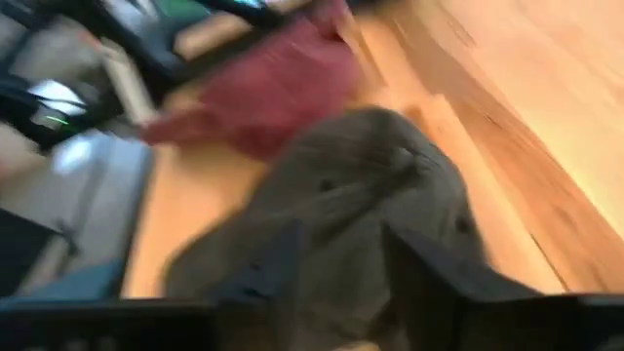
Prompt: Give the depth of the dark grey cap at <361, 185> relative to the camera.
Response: 21.0 centimeters.

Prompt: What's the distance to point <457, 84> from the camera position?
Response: 29.5 centimeters.

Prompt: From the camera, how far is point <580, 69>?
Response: 25.7 centimeters.

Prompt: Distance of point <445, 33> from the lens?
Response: 33.5 centimeters.

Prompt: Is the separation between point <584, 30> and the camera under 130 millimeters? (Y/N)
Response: N.

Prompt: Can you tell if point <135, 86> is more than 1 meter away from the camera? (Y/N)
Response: N.

